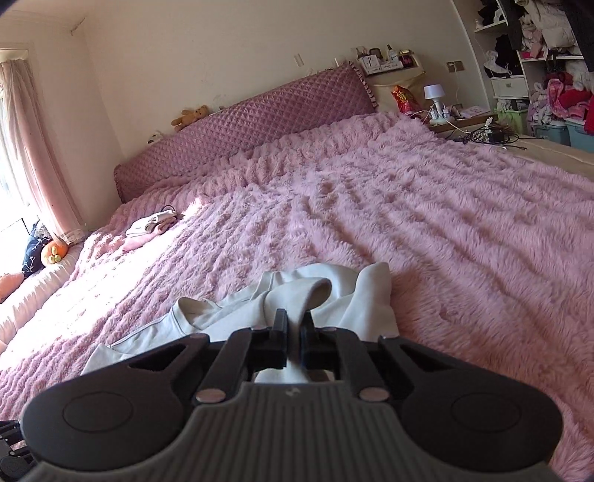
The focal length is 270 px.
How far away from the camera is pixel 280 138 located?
164.4cm

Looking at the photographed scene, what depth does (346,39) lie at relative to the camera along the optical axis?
1622mm

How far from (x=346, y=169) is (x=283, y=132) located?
917 millimetres

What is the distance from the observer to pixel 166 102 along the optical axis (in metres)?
1.859

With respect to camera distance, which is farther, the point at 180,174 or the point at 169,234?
the point at 180,174

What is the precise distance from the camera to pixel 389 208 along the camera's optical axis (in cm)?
51.7

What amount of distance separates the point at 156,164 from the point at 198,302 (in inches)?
70.39

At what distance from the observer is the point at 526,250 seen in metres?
0.248

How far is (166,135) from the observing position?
1971 mm

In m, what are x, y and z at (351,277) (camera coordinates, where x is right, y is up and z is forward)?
(0.071, -0.033, 0.328)

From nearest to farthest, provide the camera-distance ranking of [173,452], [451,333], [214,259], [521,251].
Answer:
[173,452] → [451,333] → [521,251] → [214,259]

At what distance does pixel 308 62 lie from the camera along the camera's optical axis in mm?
1733

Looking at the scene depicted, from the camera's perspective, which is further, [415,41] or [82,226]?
[415,41]

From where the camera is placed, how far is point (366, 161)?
96.0 centimetres

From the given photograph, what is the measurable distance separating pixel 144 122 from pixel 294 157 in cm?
148.0

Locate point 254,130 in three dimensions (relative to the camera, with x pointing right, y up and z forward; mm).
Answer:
(-254, 789, 1712)

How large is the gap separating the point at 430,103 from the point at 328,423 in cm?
197.8

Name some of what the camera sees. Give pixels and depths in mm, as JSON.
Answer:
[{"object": "orange plush toy", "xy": [54, 251], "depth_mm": 1171}, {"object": "bedside lamp", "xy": [434, 95], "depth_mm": 1059}, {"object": "quilted headboard", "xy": [241, 130], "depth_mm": 1723}]
